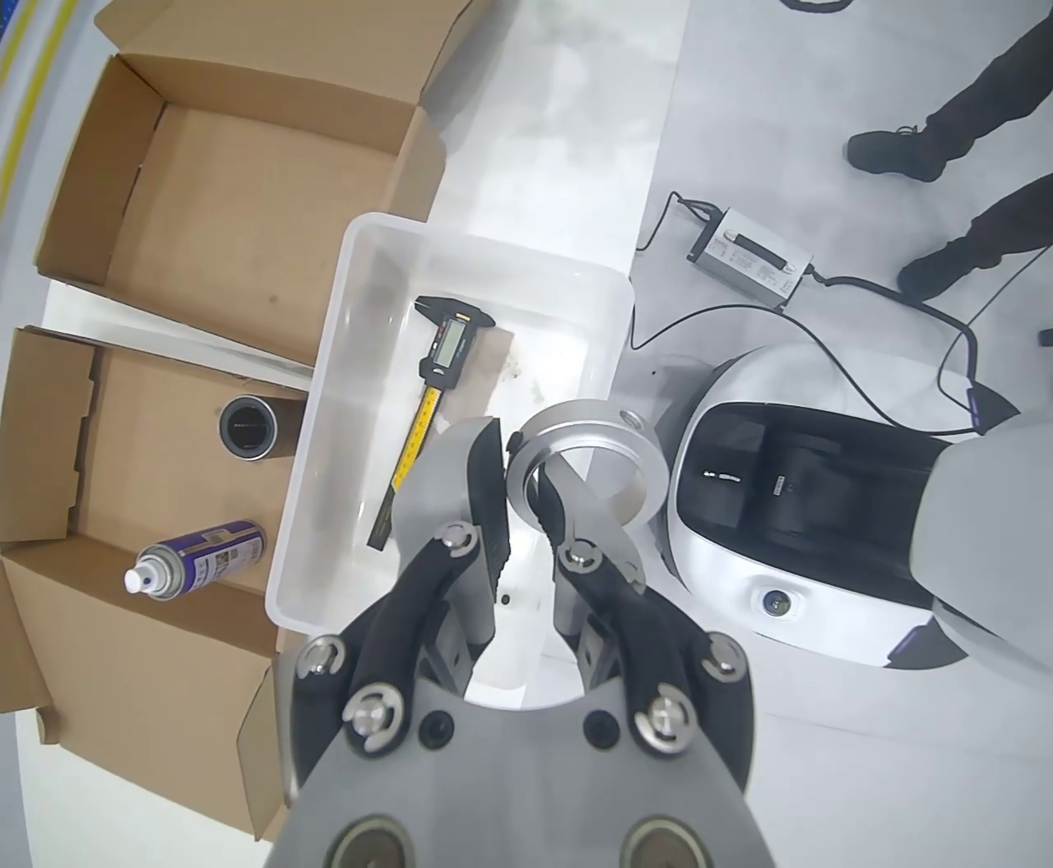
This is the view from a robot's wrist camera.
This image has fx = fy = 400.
The span of the small spray can at pixel [169, 568] along its longest direction is eleven centimetres.
In reality, the small spray can at pixel [169, 568] is four centimetres wide.
